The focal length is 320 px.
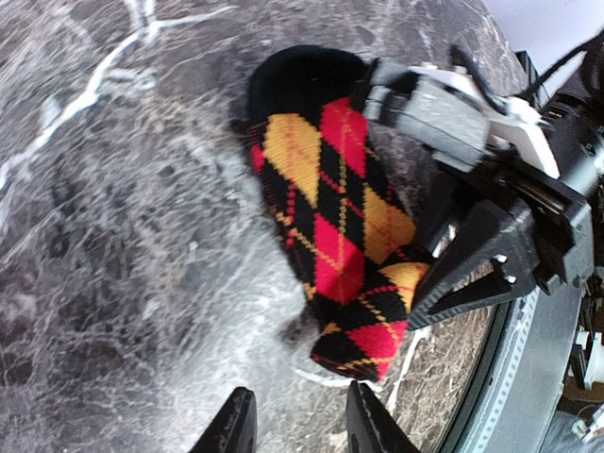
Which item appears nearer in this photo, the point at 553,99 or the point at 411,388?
the point at 553,99

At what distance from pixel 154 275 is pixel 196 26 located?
116 mm

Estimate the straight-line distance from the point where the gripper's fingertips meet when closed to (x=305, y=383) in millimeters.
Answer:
66

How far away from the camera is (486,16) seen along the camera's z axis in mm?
316

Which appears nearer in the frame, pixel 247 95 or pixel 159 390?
pixel 159 390

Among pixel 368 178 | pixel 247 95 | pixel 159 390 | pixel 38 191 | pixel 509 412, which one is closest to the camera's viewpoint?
pixel 38 191

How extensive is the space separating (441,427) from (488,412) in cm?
9.4

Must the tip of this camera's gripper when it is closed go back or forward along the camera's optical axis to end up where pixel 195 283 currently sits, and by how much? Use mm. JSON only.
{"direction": "forward", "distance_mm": 36}

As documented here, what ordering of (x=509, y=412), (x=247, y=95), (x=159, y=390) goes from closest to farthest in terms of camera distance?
(x=159, y=390) → (x=247, y=95) → (x=509, y=412)

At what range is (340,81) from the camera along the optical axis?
0.162m

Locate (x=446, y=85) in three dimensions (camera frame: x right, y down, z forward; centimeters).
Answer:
(5.3, -5.0, 9.7)

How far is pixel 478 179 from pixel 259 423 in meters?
0.162

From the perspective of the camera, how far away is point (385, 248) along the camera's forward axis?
170 millimetres

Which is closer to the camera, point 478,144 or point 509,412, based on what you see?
point 478,144

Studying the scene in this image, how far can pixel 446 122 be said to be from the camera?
10.0 cm

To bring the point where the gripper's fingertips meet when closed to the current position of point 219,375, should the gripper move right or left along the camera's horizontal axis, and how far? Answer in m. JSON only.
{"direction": "left", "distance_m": 0.035}

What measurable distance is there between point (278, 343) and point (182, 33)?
15.4cm

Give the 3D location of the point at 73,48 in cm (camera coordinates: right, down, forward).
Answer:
(-9.4, -7.6, 10.1)

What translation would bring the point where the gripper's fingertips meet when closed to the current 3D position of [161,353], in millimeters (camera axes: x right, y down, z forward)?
(-57, -2, 27)

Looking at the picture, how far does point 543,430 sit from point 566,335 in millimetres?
198

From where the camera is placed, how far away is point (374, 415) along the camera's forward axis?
2.73 inches

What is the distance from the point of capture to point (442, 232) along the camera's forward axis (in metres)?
0.158

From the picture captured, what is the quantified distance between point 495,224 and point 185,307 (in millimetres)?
137

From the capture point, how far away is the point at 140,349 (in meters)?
0.115

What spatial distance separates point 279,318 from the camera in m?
0.148

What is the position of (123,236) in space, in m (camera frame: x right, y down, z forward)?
(-0.066, 0.003, 0.114)

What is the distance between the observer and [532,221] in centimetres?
11.9
